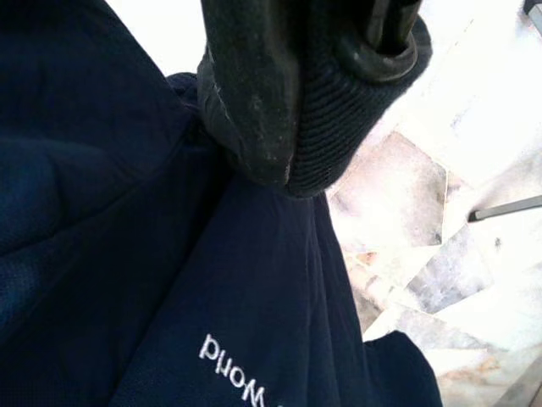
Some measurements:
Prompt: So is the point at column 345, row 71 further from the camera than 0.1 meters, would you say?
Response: No

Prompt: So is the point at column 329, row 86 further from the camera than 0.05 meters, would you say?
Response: Yes

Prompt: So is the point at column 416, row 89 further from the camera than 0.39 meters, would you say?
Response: Yes

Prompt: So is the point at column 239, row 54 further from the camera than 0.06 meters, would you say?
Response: Yes

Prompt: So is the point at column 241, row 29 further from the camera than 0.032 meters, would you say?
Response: Yes

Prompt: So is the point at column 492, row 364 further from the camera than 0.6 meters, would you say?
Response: Yes

